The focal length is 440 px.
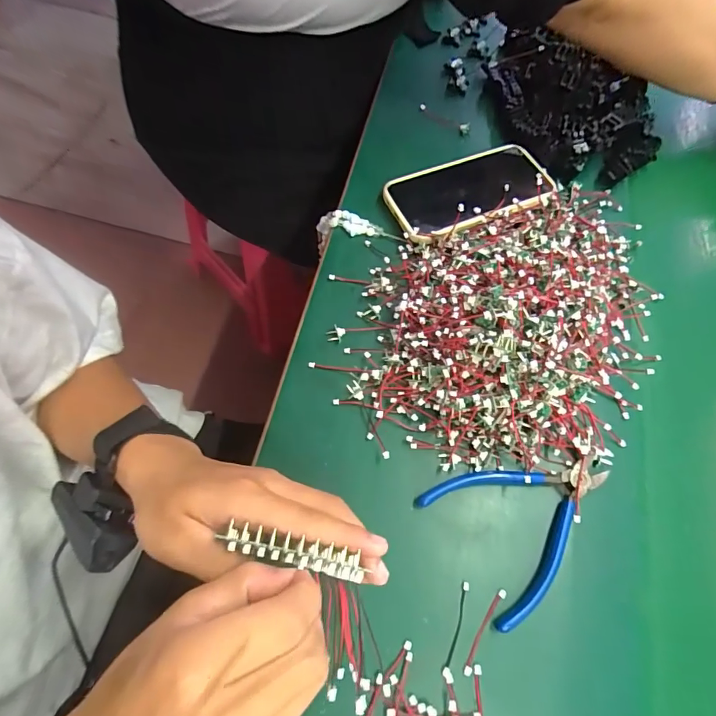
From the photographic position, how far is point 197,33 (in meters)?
0.51

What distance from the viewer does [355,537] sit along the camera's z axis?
234 millimetres

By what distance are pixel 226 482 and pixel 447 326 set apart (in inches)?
8.04

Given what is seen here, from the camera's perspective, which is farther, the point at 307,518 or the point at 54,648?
the point at 54,648

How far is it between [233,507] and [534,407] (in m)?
0.23

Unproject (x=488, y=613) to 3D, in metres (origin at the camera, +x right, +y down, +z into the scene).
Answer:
(0.092, 0.179, 0.310)

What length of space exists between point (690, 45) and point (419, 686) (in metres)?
0.61

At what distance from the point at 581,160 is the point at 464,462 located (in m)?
0.34

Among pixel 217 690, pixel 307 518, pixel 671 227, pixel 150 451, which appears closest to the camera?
pixel 217 690

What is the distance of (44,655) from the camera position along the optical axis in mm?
359

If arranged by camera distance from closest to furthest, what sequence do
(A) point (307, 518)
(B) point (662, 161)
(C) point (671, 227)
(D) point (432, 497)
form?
(A) point (307, 518) < (D) point (432, 497) < (B) point (662, 161) < (C) point (671, 227)

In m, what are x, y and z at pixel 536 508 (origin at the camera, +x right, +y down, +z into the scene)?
(0.139, 0.117, 0.342)

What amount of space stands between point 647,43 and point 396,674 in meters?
0.60

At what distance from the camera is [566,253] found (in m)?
0.40

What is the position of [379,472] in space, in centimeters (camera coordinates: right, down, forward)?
(1.7, 9.0, 34.6)

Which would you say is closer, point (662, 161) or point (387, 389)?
point (387, 389)

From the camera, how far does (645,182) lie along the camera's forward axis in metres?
0.56

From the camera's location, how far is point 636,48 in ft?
1.45

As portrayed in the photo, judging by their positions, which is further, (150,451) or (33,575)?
(33,575)

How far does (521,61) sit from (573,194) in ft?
0.60

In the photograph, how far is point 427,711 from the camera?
0.912 feet

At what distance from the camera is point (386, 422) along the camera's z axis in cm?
35.8

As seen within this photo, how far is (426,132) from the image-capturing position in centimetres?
53.2
